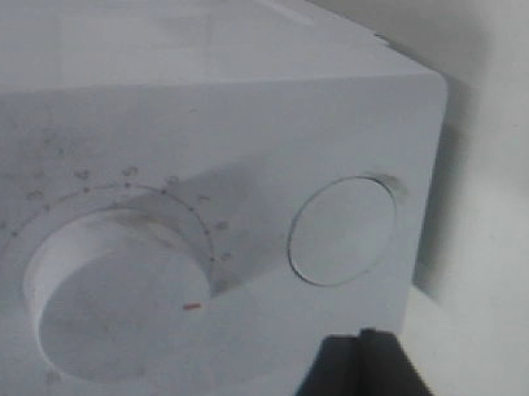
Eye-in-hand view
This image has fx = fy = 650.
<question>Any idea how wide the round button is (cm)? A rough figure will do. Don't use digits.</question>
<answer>Three centimetres.</answer>
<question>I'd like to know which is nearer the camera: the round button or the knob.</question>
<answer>The knob.</answer>
